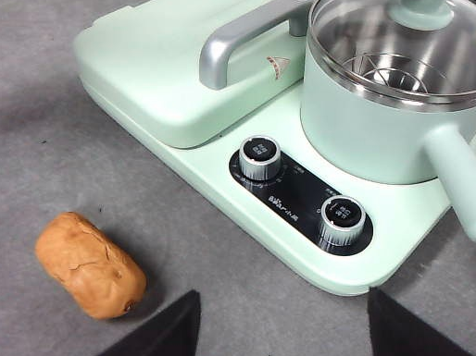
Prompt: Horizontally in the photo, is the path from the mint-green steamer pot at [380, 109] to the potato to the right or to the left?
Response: left

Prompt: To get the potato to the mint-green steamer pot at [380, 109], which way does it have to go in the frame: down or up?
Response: up

